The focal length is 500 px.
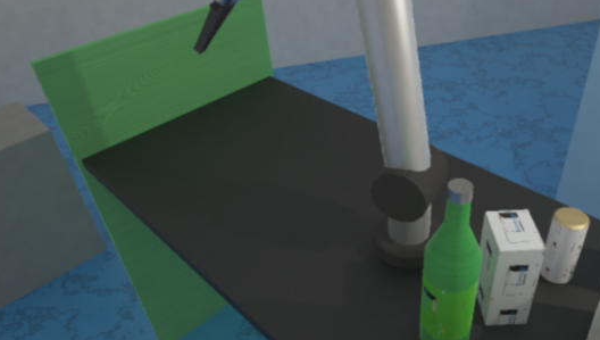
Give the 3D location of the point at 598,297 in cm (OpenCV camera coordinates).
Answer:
(49.8, 21.2, 78.5)

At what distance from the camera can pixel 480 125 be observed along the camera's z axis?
271.8 centimetres

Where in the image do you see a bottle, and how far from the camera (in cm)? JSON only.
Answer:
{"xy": [450, 276], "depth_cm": 63.2}

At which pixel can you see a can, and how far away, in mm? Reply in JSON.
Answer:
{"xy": [564, 245], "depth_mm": 763}

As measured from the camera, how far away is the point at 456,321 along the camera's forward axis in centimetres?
68.3

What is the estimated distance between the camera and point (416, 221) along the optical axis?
84.9 centimetres

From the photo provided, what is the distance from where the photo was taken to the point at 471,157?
2.486 meters

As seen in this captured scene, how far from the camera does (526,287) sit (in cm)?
71.3

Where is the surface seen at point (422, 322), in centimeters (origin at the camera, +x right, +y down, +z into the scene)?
(18.6, 23.0, 73.5)

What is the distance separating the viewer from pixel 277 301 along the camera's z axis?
861 mm

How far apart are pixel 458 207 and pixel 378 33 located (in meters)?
0.265

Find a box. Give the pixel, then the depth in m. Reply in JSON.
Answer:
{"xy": [508, 266], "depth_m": 0.689}

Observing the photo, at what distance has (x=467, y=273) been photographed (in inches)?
24.70

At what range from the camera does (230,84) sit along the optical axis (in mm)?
1517
